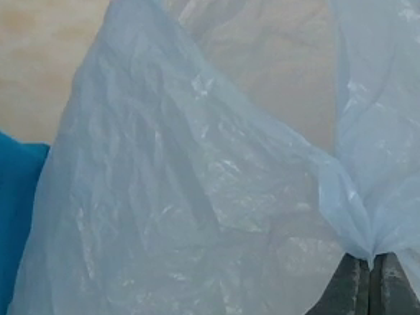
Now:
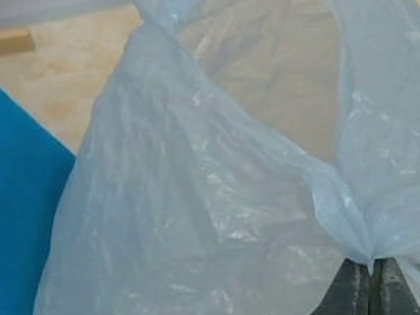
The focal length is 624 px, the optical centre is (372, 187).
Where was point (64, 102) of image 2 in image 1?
[22, 11]
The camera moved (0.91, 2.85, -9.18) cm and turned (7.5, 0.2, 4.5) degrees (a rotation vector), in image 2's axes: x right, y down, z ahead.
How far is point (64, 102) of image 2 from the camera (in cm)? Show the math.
Same point in image 1: (22, 11)
Lens distortion: small
Without the rotation = (22, 11) rotated by (-7.5, -0.2, -4.5) degrees = (19, 123)
Disparity in x = 19 - 64 = -45 px
Pixels from centre = 19 - 372 = -353 px
Depth = (focal length · move right - pixels from centre · move ahead) / disparity = (624 · 0.91 - (-353) · (-9.18)) / (-45) = (567.84 - 3240.54) / (-45) = -2672.7 / (-45) = 59.4 cm
